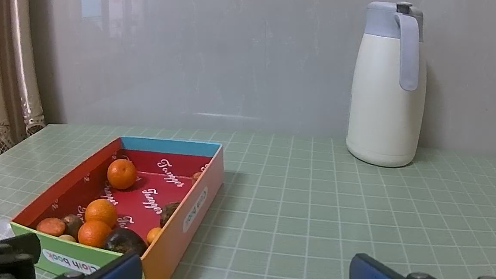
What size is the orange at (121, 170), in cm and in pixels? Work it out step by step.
Actual span ~ 4.1 cm
Opposite edges: (121, 158), (121, 189)
Span in the image = 189 - 158 = 31 px
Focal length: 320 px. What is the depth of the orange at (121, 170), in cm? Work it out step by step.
Distance from the camera = focal length * actual span / span in the image = 320 * 4.1 / 31 = 42.3 cm
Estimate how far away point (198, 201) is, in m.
0.334
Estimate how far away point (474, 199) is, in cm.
39.3
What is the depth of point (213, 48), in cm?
57.5
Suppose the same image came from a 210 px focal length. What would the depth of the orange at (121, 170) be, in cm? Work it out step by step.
Distance from the camera = focal length * actual span / span in the image = 210 * 4.1 / 31 = 27.8 cm
